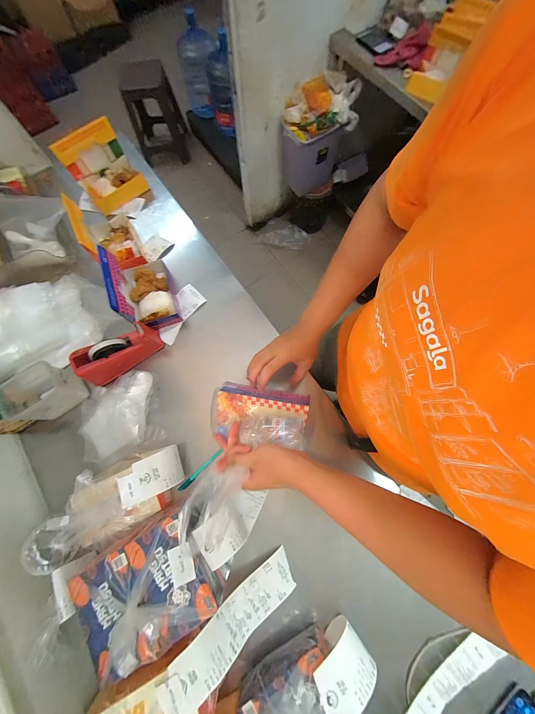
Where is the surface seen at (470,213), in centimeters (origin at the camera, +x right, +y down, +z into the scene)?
(15.5, -10.9, 19.2)

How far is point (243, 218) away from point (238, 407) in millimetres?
1712

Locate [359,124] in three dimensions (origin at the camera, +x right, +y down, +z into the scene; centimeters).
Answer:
(44.7, -112.8, 121.4)

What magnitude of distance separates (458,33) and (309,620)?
1.71 metres

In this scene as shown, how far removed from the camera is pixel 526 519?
0.584 feet

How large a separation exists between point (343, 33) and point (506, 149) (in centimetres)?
144.1

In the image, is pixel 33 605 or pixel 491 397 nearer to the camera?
pixel 491 397

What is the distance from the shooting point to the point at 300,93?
3.678 ft

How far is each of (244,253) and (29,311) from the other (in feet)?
4.11

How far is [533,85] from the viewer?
153mm

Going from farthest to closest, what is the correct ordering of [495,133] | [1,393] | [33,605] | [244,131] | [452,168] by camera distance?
1. [244,131]
2. [1,393]
3. [33,605]
4. [452,168]
5. [495,133]

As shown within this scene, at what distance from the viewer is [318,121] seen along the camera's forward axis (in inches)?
43.66

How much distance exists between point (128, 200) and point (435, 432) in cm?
100.9

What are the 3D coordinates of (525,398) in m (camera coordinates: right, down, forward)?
(0.168, 0.027, 0.165)

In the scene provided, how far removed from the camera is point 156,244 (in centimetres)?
76.5

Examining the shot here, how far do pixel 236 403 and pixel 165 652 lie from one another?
16.90 inches

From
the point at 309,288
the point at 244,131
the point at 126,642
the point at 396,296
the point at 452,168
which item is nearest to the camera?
the point at 452,168

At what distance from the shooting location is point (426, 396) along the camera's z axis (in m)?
0.24

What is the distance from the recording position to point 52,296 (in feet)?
2.30

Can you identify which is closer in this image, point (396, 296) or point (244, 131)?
point (396, 296)

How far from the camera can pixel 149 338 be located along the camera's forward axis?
61.6 cm

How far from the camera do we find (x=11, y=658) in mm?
401

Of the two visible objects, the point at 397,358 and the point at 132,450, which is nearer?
the point at 397,358
